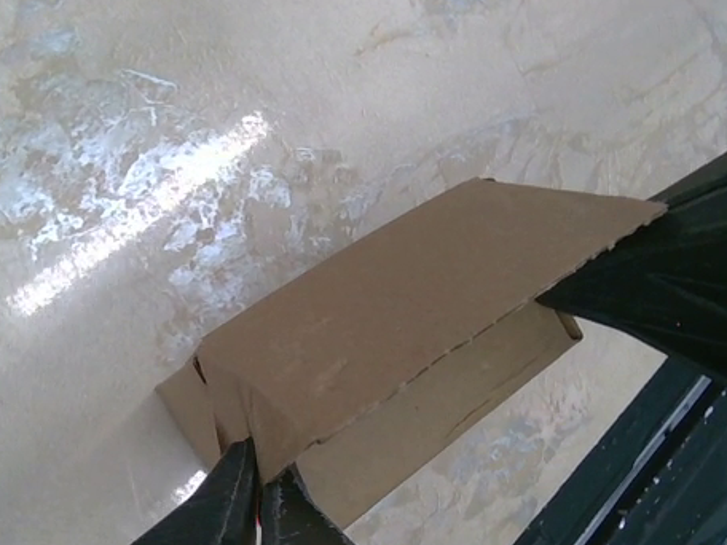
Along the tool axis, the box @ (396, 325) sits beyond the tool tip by 1.5 cm.
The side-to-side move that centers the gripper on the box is 3.0 cm to the right.
